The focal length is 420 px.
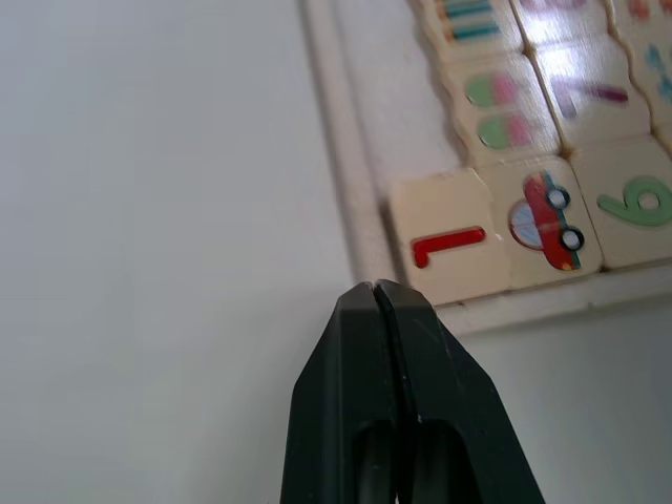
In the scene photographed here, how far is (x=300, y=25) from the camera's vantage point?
0.139m

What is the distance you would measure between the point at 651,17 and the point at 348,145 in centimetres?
10.6

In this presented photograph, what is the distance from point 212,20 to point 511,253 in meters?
0.124

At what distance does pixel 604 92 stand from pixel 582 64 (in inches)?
0.44

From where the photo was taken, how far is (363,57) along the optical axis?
13.3 centimetres

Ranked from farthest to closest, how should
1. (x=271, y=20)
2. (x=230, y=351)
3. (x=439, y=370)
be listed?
(x=271, y=20) → (x=230, y=351) → (x=439, y=370)

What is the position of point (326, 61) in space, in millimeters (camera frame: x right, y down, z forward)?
(-3, -61, 133)

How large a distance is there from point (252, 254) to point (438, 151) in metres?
0.062

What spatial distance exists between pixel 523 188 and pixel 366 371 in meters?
0.080

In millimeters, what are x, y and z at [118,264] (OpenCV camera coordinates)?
(-63, 4, 119)

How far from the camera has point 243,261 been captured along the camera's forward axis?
11.8 cm

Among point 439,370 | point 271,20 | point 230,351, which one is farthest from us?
point 271,20

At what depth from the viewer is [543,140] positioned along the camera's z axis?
121 mm

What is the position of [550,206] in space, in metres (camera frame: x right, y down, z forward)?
(0.060, -0.012, 0.116)

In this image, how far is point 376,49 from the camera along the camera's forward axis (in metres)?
0.134

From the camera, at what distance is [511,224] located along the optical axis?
0.115 metres

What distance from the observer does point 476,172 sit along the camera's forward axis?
0.119m

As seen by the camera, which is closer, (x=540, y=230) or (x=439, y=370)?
(x=439, y=370)

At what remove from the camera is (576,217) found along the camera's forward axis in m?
0.115

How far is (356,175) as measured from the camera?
122 mm

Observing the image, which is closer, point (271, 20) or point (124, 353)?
point (124, 353)

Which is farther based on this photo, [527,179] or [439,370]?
[527,179]

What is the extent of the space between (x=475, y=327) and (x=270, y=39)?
11.2 cm
